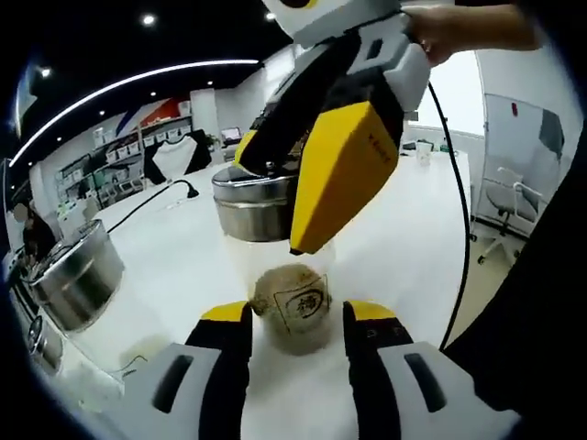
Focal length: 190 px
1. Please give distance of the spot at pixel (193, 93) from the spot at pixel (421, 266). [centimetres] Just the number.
561.2
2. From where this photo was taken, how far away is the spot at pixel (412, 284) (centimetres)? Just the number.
15.6
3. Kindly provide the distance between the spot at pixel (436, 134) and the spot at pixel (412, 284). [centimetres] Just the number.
219.2
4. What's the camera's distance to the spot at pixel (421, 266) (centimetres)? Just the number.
17.4
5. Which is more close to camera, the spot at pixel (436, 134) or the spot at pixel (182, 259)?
spot at pixel (182, 259)
